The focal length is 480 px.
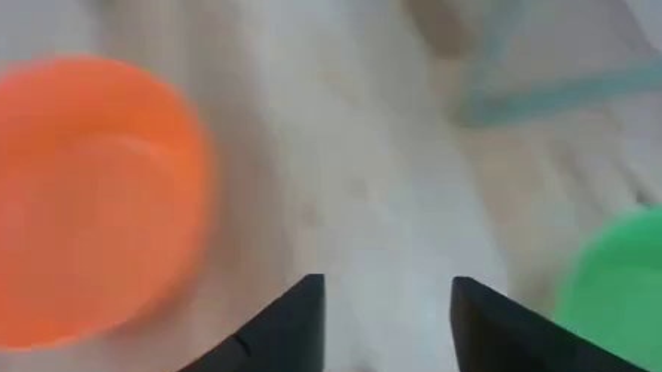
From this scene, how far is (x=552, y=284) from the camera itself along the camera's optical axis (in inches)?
8.19

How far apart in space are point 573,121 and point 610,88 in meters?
0.032

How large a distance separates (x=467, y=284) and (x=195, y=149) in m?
0.136

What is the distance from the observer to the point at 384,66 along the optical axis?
26.3 cm

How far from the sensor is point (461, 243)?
0.714 ft

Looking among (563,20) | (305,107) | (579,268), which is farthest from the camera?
(563,20)

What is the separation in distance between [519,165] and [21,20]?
28.2 centimetres

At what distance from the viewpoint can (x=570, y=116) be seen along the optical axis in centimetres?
24.9

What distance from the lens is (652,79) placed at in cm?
25.9

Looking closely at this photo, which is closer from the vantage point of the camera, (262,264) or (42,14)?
(262,264)

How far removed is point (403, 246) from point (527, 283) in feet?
0.186

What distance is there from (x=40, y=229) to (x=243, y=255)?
9.2cm

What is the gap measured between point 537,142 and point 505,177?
0.028m

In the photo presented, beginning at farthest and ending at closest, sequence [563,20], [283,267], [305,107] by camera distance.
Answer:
[563,20]
[305,107]
[283,267]

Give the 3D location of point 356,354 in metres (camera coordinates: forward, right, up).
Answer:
(0.196, 0.011, -0.070)

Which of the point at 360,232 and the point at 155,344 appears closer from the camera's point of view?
the point at 155,344

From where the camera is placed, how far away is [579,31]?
274 mm

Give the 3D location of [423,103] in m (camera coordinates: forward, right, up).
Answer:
(0.252, 0.048, 0.043)

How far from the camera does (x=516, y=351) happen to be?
71 mm

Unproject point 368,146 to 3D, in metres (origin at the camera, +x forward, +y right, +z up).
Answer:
(0.241, 0.019, 0.019)

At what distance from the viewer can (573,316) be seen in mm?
198

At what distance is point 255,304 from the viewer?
0.675ft

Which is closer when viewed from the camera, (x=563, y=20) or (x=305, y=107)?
(x=305, y=107)
